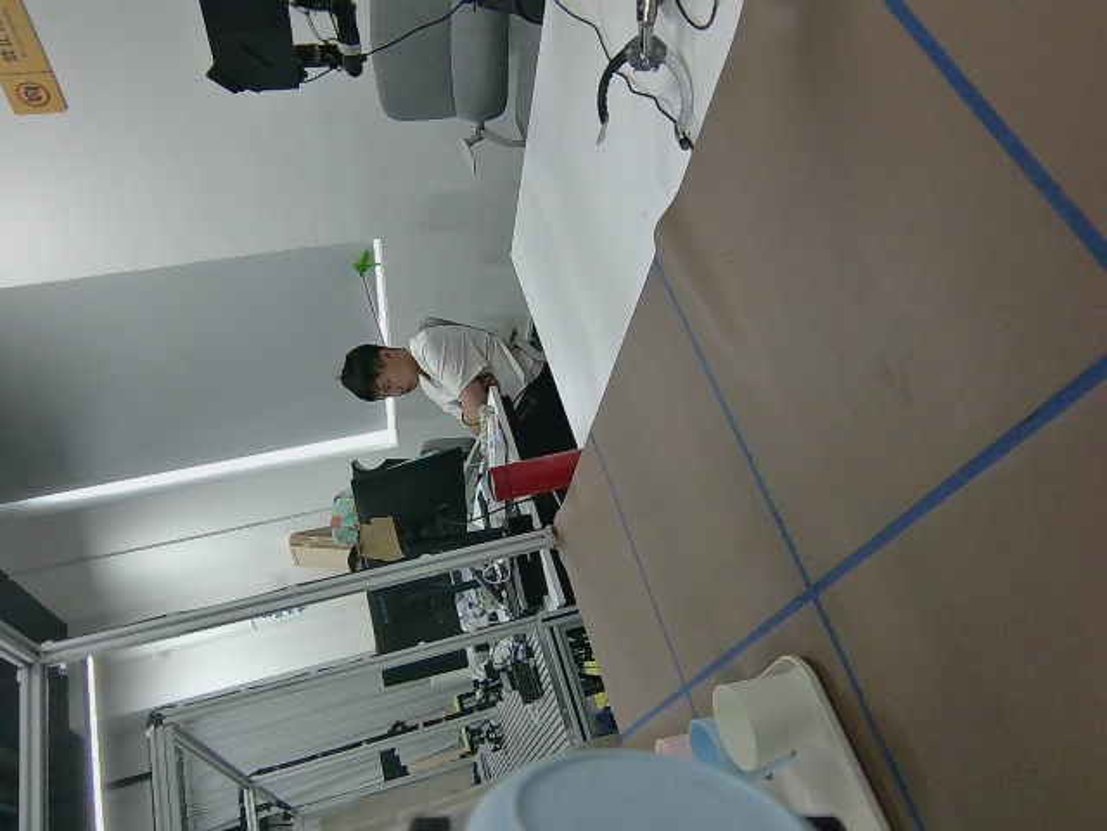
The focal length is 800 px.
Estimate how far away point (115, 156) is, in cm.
271.2
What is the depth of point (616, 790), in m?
0.225
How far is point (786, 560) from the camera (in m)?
0.747
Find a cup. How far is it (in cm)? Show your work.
Location: (767, 714)
Opposite edges: (718, 732), (821, 709)
Apparent size = sqrt((821 - 718)^2 + (732 - 709)^2) = 106 px
True size ≈ 9.8 cm
Depth = focal length * true size / apparent size = 800 * 9.8 / 106 = 74.0 cm
